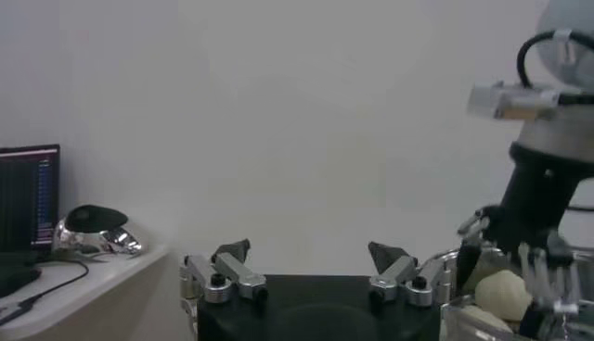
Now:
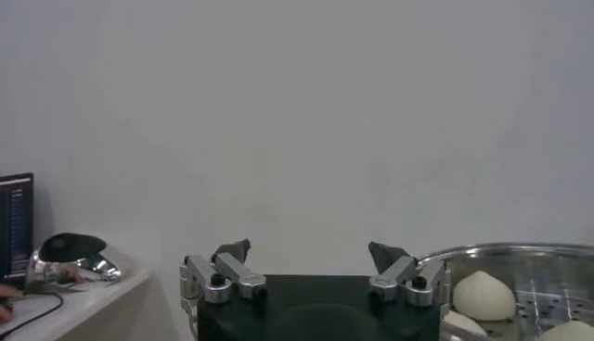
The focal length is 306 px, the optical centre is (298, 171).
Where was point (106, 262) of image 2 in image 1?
[127, 236]
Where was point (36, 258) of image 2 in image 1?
[62, 227]
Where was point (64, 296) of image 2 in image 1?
[88, 265]
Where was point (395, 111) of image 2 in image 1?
[425, 101]
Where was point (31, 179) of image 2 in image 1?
[57, 150]
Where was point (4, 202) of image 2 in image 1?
[31, 171]
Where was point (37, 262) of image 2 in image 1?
[63, 231]
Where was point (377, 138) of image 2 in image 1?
[404, 128]
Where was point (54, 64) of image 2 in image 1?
[82, 36]
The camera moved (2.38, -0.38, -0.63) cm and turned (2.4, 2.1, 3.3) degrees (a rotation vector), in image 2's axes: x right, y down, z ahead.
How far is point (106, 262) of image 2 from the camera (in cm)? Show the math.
In image 1: (127, 236)
Lens distortion: small
With the camera's turn undone = (127, 236) rotated by (-2.4, -2.1, -3.3) degrees = (115, 262)
Disparity in x = 115 − 106 = 9 px, too small to triangulate
Depth ≈ 62.3 cm
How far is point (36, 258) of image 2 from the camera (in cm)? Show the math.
In image 1: (62, 227)
Lens distortion: small
With the camera's turn undone = (62, 227) rotated by (-2.4, -2.1, -3.3) degrees = (45, 257)
Disparity in x = 45 − 36 = 9 px, too small to triangulate
Depth ≈ 61.3 cm
